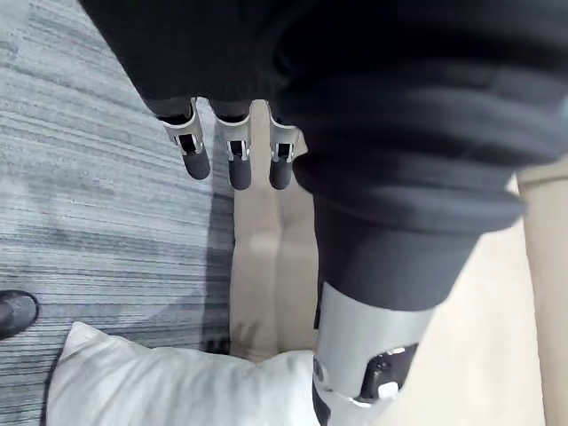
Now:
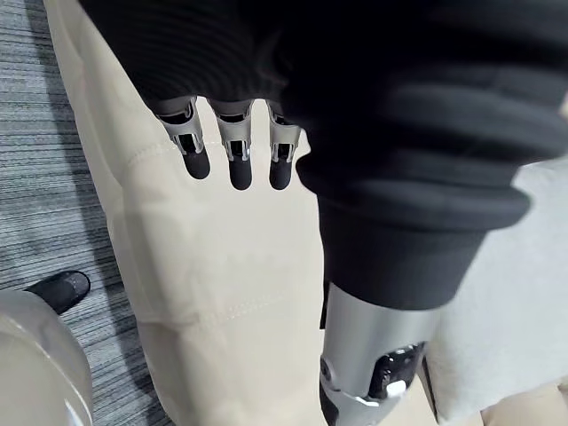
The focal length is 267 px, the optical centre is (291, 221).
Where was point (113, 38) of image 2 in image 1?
on the gripper
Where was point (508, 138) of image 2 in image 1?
on the gripper
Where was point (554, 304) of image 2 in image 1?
out of view
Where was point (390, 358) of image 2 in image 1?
on the gripper
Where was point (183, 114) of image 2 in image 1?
on the gripper
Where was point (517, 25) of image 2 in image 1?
on the gripper
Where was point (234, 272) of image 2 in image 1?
hidden
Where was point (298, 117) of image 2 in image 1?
on the gripper
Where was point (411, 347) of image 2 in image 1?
on the gripper
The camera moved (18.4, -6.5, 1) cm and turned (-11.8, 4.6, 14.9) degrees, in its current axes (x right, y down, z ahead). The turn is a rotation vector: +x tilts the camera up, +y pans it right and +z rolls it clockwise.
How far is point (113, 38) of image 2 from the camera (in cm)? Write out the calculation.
Same point in image 1: it moves with the camera, so can't triangulate
Depth by eye ≈ 6.2 cm
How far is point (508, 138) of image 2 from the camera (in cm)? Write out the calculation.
Same point in image 1: it moves with the camera, so can't triangulate
Depth by eye ≈ 4.8 cm
